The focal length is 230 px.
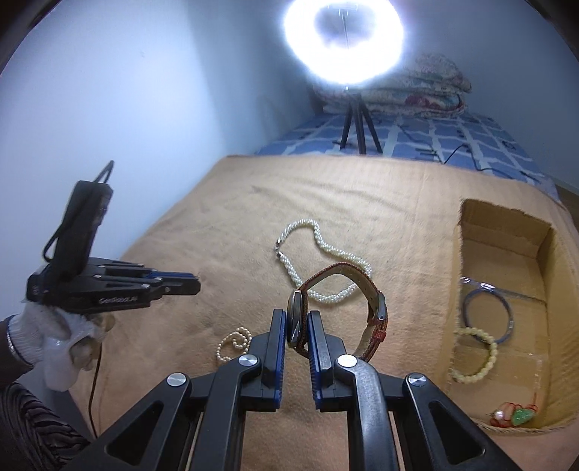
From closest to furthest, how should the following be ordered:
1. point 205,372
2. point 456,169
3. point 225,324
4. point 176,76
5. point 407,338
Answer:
point 407,338 < point 205,372 < point 225,324 < point 456,169 < point 176,76

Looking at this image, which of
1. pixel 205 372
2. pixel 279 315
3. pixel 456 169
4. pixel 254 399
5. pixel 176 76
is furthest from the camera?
pixel 176 76

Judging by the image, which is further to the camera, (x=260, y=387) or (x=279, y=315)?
(x=279, y=315)

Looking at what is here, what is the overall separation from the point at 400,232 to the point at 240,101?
68.4 centimetres

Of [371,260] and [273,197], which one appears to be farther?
[273,197]

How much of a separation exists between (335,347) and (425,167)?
48.1 centimetres

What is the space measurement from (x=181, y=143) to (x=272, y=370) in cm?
64.1

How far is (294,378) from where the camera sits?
0.19 metres

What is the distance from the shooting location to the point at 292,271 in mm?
293

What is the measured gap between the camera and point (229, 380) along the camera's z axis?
0.199 feet

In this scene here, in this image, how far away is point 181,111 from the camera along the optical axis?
52.3cm

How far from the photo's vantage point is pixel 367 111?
0.50m

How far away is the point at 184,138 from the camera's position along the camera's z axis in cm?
55.8

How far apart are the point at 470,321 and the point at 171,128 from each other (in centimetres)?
71.5

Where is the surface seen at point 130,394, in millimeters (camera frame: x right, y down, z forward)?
(-212, 201, 193)

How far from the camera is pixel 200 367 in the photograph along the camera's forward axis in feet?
0.71

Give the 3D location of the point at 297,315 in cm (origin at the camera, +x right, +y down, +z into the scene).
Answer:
(0.4, 4.0, 11.0)

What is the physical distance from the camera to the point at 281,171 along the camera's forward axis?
1.797 feet

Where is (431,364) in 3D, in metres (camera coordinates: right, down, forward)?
(0.134, 0.117, 0.161)

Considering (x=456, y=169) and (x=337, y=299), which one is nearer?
(x=337, y=299)

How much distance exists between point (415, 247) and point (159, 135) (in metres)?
0.61

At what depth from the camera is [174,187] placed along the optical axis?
0.56 metres

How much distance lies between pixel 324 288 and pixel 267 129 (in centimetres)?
75.9
